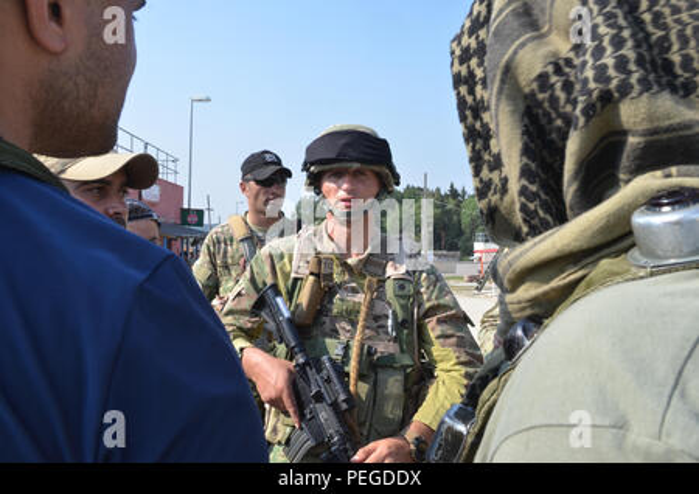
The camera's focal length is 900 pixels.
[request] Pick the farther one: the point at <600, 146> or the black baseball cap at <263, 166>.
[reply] The black baseball cap at <263, 166>
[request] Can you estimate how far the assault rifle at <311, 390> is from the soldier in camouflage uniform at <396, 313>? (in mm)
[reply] Approximately 328 millimetres
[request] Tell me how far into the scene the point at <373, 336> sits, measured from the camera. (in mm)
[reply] Approximately 2519 millimetres
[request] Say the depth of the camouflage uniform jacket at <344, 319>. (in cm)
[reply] Approximately 254.3 centimetres
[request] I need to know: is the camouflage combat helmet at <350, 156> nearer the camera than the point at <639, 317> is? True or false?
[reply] False
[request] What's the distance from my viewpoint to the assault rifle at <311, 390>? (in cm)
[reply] Approximately 241.8 centimetres
